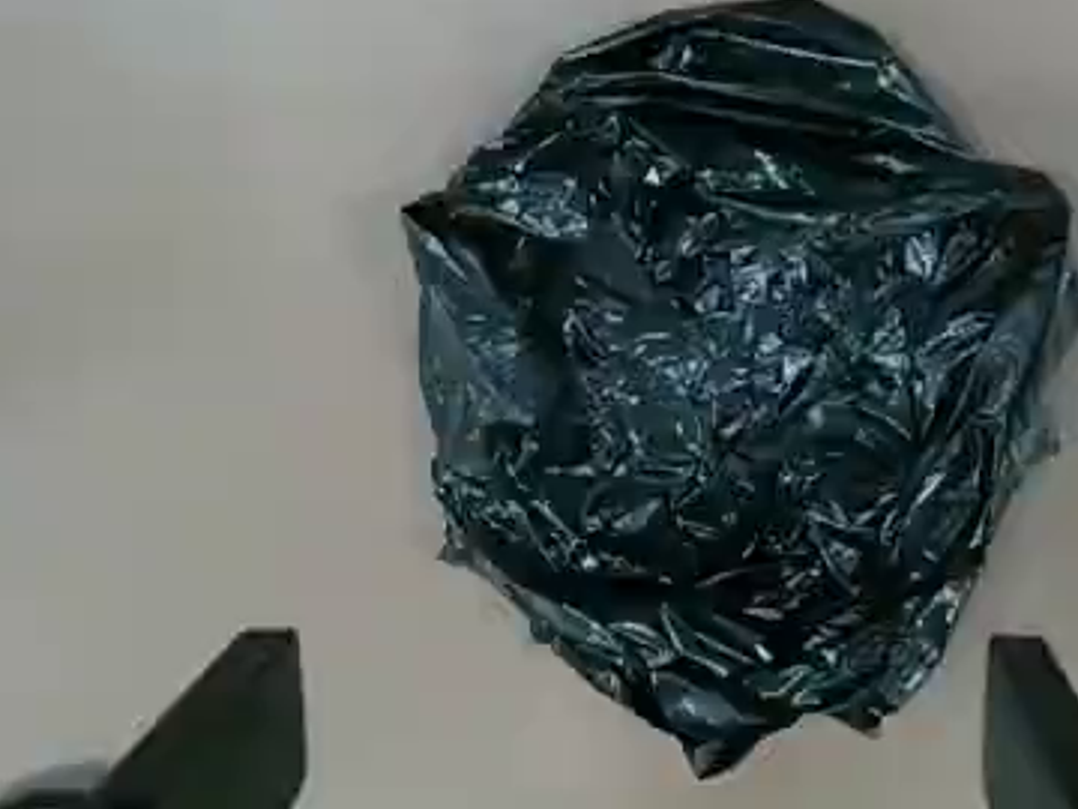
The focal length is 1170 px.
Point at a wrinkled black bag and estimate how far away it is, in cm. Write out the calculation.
Location: (744, 322)
Edge pixels: (525, 611), (945, 114)
Size in the image = sqrt((945 - 525)^2 + (611 - 114)^2) = 651 px
Physical size: about 32.9 cm
Depth = focal length * physical size / size in the image = 1170 * 32.9 / 651 = 59.1 cm
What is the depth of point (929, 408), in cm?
61.1
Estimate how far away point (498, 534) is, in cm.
62.4
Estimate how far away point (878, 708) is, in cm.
58.3
